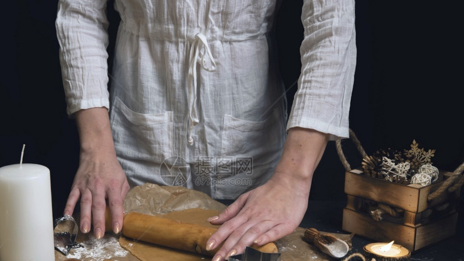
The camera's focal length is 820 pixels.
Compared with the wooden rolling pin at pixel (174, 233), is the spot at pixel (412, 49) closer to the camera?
No
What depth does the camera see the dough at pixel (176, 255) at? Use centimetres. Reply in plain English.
Along the camera's viewing axis, the dough at pixel (176, 255) is 134.5 centimetres out.
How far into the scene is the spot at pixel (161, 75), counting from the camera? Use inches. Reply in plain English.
The range from the camera to the spot at pixel (161, 75) is 63.1 inches.
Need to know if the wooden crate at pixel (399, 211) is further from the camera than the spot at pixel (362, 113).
No
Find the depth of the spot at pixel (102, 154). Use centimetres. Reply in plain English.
Along the camera's viewing axis, the spot at pixel (102, 154) is 149.6 centimetres out.
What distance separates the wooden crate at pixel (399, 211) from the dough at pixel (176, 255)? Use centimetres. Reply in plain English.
Going straight from the wooden crate at pixel (399, 211) to the dough at pixel (176, 255) covers 38.1 centimetres.
